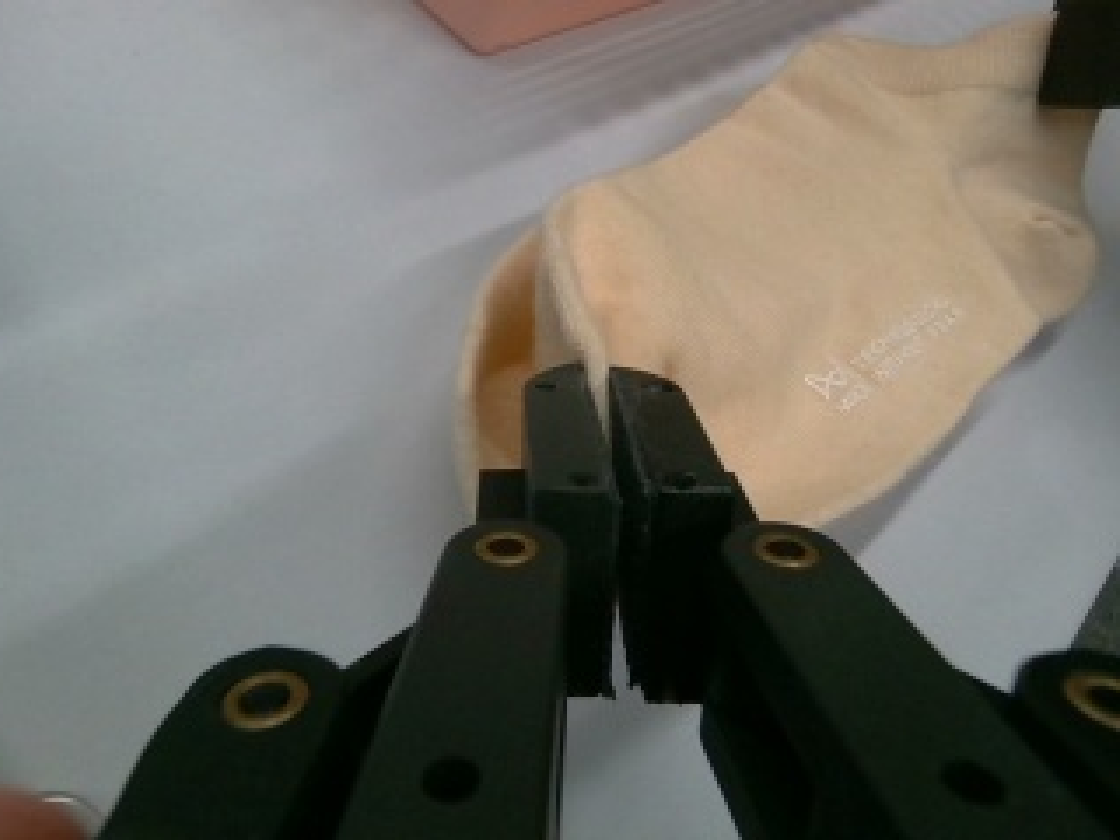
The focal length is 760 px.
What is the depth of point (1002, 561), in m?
0.160
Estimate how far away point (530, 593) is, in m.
0.065
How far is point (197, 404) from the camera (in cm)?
13.1
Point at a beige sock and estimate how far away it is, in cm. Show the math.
Pixel: (824, 267)
Edges: (691, 142), (898, 479)
Span in the image = sqrt((898 - 691)^2 + (479 - 142)^2) = 395 px
Real span: about 9.0 cm
Depth = focal length * real span / span in the image = 760 * 9.0 / 395 = 17.3 cm
